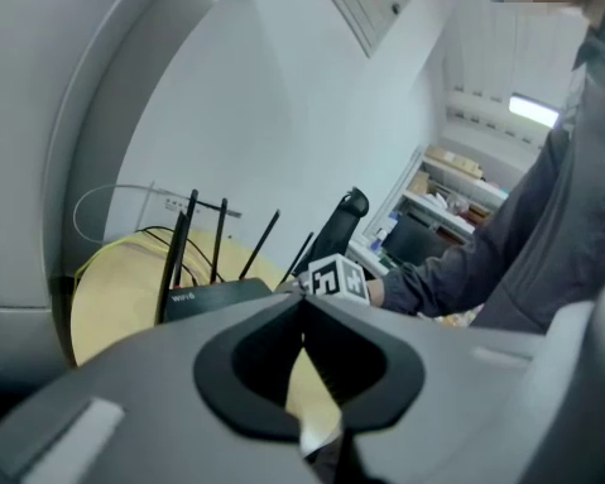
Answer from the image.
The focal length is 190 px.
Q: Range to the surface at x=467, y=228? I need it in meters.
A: About 1.432m from the camera.
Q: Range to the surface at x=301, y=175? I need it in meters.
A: About 0.683m from the camera.
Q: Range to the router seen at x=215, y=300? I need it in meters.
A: About 0.322m from the camera.
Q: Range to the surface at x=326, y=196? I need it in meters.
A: About 0.852m from the camera.
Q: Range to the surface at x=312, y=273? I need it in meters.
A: About 0.296m from the camera.
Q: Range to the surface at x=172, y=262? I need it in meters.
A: About 0.199m from the camera.
